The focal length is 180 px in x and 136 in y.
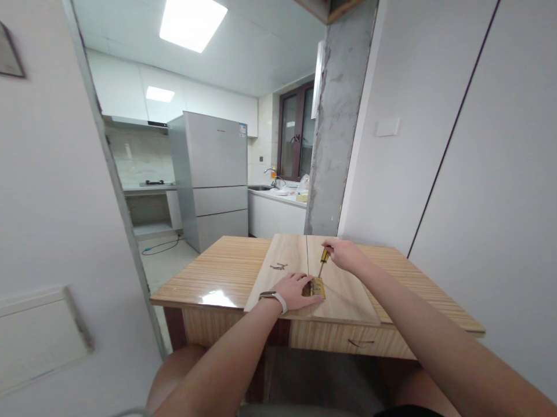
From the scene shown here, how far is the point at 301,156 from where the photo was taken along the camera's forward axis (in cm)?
220.2

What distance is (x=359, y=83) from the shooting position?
0.77 metres

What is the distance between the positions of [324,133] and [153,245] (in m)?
2.44

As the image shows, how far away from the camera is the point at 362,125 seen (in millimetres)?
836

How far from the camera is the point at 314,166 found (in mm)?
1089

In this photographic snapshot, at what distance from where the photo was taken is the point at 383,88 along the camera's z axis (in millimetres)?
723

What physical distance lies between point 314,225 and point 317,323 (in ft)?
2.59

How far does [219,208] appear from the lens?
72.97 inches

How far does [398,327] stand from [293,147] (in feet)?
7.66

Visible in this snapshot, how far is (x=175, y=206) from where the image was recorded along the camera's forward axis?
220.4 cm

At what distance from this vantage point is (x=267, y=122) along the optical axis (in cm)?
239.9

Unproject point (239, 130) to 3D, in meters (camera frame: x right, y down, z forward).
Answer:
(-0.342, -0.915, 1.611)

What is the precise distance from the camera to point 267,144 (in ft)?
8.34

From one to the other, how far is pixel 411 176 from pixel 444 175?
10.9 cm

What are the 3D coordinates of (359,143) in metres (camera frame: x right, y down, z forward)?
(0.404, -0.432, 0.875)

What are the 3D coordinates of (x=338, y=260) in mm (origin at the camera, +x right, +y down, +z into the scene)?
(141, 161, 418)

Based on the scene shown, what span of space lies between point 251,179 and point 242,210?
1252 mm

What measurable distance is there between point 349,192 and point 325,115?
22.35 inches
